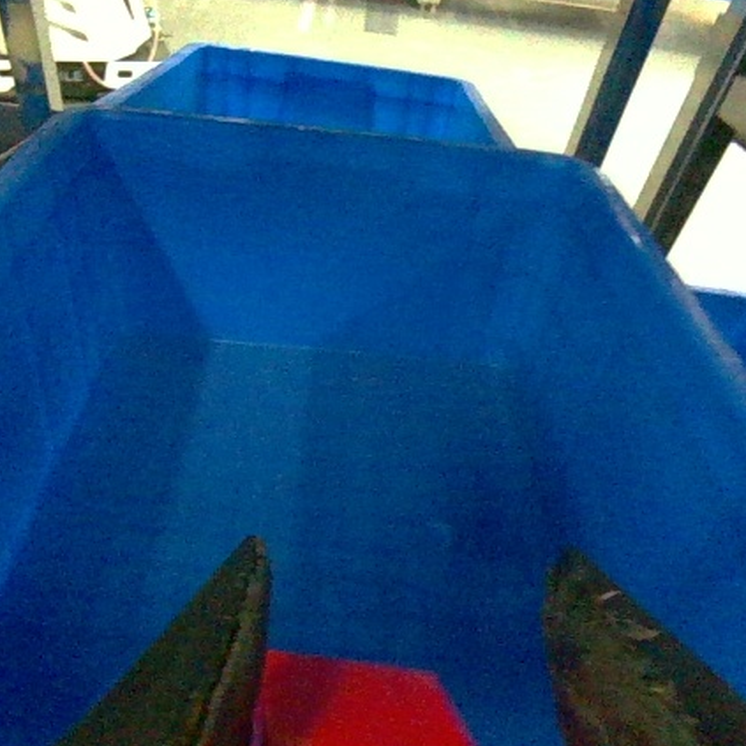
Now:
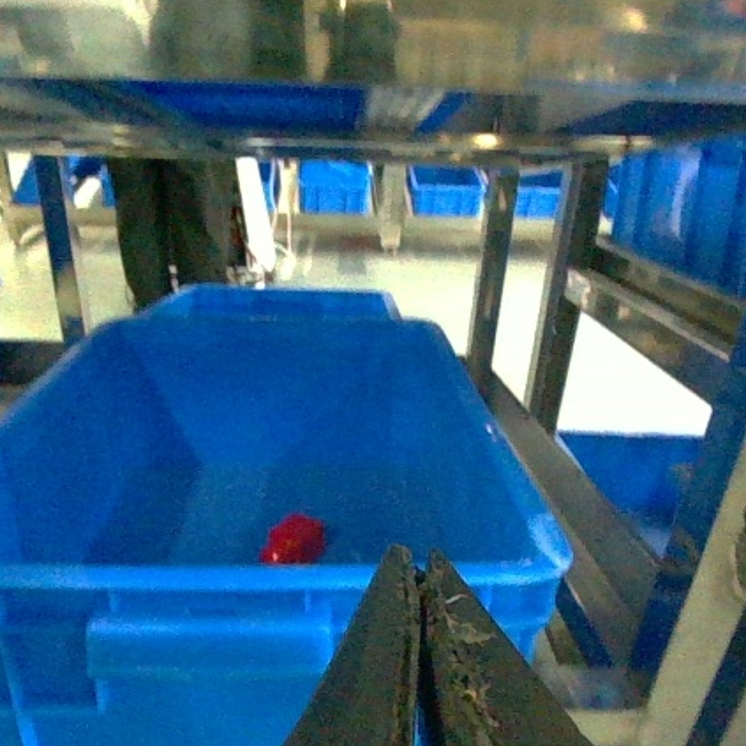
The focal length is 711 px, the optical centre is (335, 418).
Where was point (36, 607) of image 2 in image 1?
out of view
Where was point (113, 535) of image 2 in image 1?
[81, 460]
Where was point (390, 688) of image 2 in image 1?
on the gripper
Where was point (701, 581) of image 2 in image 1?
out of view
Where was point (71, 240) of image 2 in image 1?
out of view
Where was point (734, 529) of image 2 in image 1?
out of view
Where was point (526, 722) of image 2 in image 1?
on the gripper
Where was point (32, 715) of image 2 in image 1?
out of view
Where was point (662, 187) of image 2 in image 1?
out of view
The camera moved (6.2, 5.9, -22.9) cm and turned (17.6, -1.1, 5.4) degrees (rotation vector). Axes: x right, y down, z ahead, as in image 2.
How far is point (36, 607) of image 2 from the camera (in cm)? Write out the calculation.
Match in image 1: out of view, so can't triangulate
Estimated depth ≈ 30.5 cm
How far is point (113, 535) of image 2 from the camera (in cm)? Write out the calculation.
Match in image 1: (81, 460)
Lens distortion: small
With the camera's turn undone = (81, 460) rotated by (-17.6, 1.1, -5.4) degrees = (94, 715)
Parallax in y = 715 − 535 = 180 px
Pixels from centre = 715 − 418 = 297 px
Depth = (focal length × move down − pixels from centre × move ahead) ÷ parallax = (711 × 5.9 − 297 × (-22.9)) ÷ 180 = (4194.9 − (-6801.3)) ÷ 180 = 10996.2 ÷ 180 = 61.1 cm
